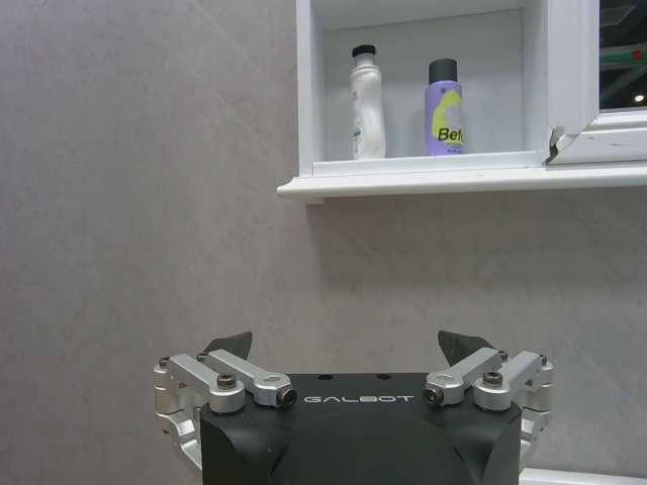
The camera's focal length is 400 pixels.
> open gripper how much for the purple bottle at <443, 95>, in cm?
4.1 cm
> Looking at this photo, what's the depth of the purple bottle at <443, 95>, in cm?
46.8 cm
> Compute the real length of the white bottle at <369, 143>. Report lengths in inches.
5.5 in
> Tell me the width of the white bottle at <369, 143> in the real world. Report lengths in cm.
3.6 cm
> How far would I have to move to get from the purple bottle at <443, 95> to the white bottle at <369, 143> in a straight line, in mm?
102 mm
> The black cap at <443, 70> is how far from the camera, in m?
0.470 m
